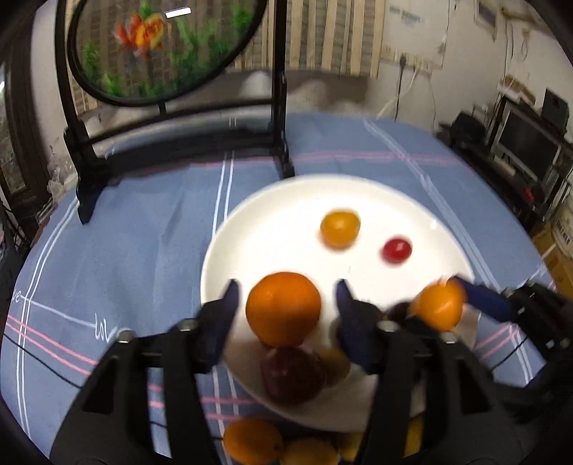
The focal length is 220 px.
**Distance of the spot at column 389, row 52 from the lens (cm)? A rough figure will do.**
Around 69 centimetres

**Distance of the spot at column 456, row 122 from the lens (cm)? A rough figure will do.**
Around 78 centimetres

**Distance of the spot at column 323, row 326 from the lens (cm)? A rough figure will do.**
Around 16 centimetres

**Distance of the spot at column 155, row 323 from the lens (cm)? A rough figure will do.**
Around 16 centimetres

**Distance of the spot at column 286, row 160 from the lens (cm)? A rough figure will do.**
Around 30 centimetres

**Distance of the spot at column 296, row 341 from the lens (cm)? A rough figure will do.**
Around 10 centimetres

